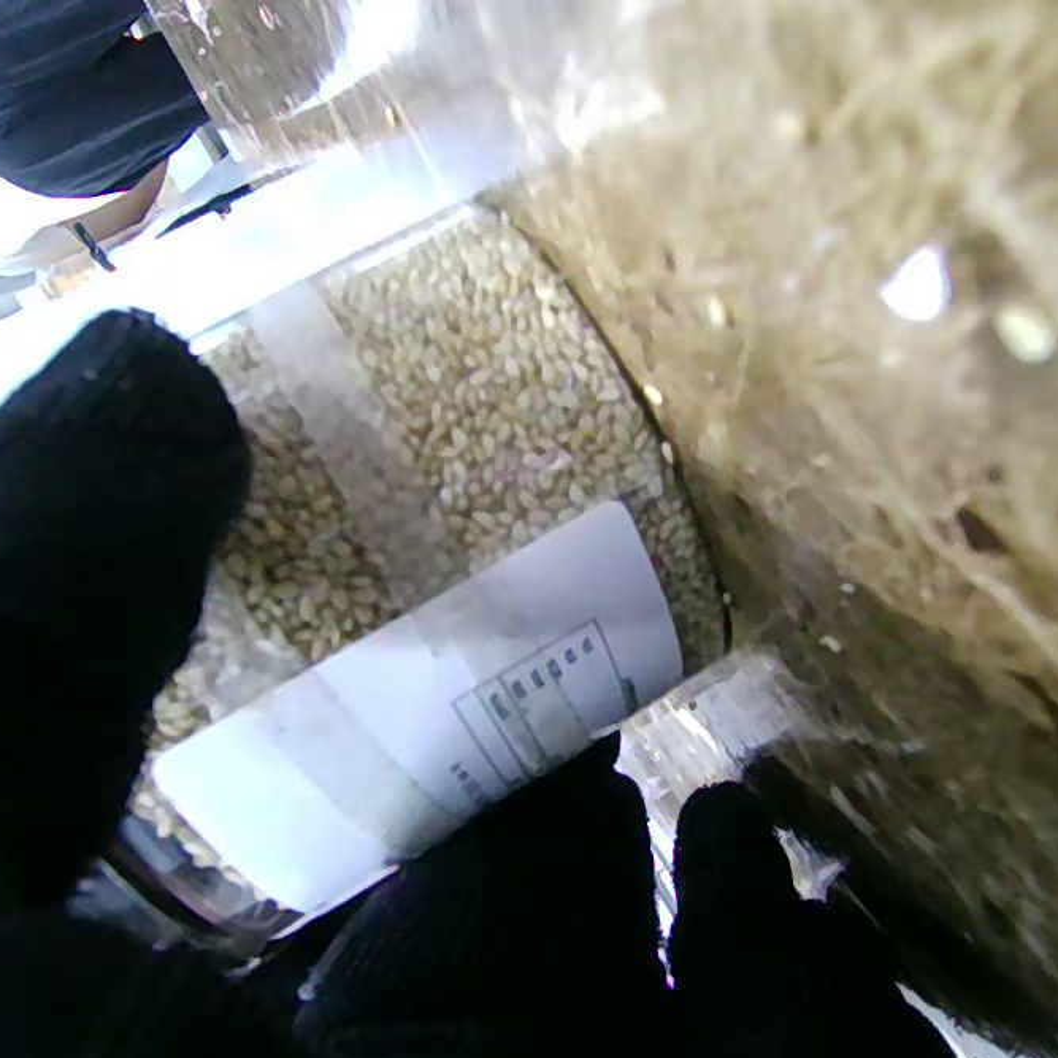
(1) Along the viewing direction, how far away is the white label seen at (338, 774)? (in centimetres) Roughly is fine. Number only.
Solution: 10
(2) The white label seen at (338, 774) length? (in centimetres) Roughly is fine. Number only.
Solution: 6
